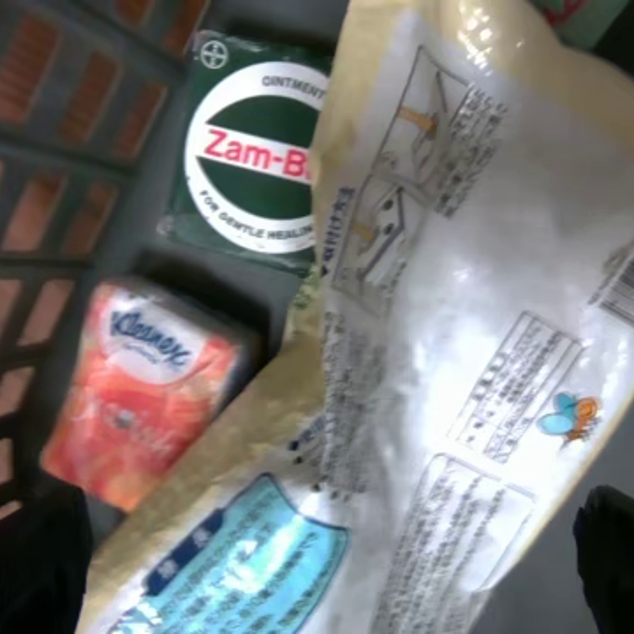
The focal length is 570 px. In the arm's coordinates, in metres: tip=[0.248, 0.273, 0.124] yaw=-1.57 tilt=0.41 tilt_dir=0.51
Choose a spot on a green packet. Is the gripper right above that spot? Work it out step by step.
Green packet: at (240, 212)
Where the gripper would land: (362, 440)
Error right in the picture: about -0.044 m
Error up in the picture: about 0.057 m
Picture right, in the arm's axes = (cos(yaw), sin(yaw)) = (cos(-1.57), sin(-1.57)) = (0.001, -1.000)
Picture up, in the arm's axes = (-sin(yaw), cos(yaw)) = (1.000, 0.001)
Move = error right * picture right + error up * picture up = -0.044 * (0.001, -1.000) + 0.057 * (1.000, 0.001) = (0.057, 0.044) m
Target = tip + move = (0.248, 0.273) + (0.057, 0.044) = (0.305, 0.317) m
Distance to move = sqrt(0.057^2 + 0.044^2) = 0.072 m
Lined up (within 0.02 m)? 0.072 >= 0.02, so no
